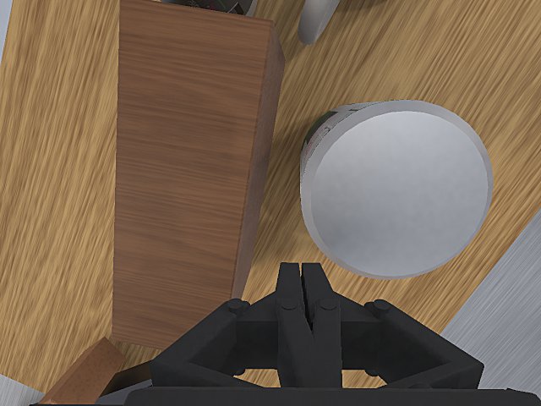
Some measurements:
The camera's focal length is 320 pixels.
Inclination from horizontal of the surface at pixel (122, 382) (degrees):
90°
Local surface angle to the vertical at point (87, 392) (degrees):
0°
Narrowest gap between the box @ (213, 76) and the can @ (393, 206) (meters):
0.021 m
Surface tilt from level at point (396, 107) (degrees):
44°
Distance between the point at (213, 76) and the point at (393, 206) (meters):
0.086 m
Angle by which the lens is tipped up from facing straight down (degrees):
17°
